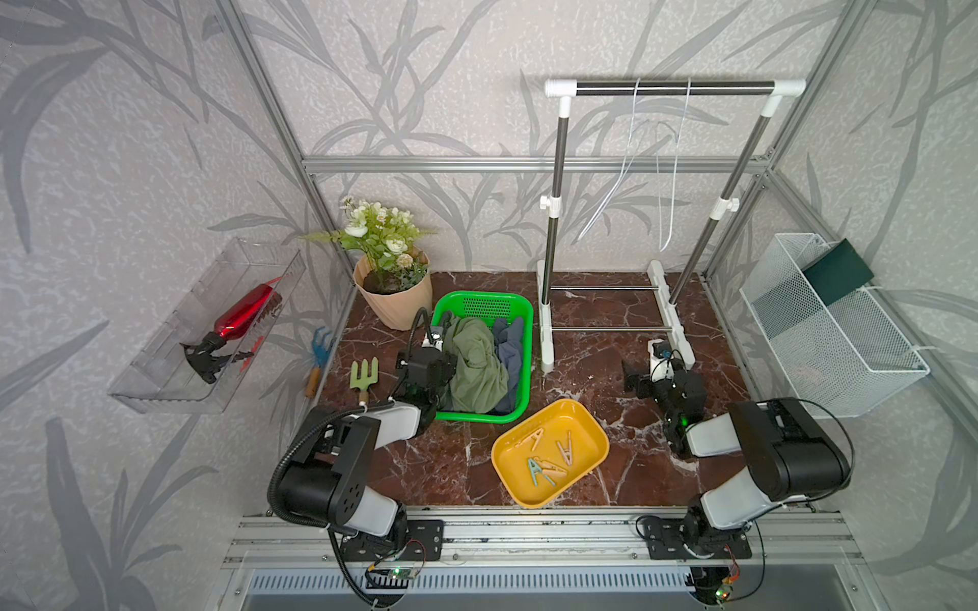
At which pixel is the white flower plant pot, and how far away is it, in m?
(392, 269), 0.995 m
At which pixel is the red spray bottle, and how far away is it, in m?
(248, 311), 0.678 m
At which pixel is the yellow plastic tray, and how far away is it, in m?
(551, 447), 0.864 m
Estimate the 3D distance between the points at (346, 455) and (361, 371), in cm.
57.4
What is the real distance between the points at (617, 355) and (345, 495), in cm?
77.3
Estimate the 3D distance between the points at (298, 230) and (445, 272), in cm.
43.2
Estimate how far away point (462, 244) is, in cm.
118.7
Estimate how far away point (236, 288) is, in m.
0.767
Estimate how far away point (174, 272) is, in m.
0.626
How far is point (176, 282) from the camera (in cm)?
63.5
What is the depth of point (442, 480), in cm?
82.9
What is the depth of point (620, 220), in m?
1.126
